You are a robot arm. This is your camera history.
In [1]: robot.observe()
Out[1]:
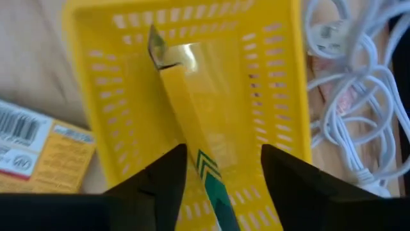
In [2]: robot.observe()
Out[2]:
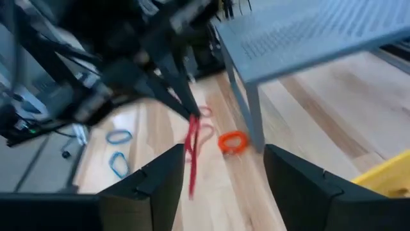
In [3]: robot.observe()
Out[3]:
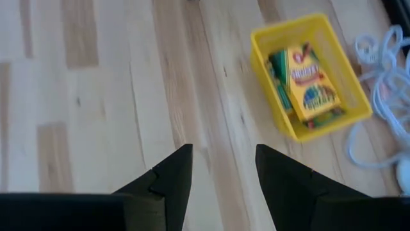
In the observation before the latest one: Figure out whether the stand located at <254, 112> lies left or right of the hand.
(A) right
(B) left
(A) right
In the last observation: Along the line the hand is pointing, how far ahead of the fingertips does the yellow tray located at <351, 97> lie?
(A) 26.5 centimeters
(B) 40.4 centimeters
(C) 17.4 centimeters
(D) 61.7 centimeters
(C) 17.4 centimeters
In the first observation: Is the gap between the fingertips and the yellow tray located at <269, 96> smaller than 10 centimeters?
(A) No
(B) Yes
(B) Yes
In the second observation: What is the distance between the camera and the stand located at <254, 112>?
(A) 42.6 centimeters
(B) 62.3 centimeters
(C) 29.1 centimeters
(C) 29.1 centimeters
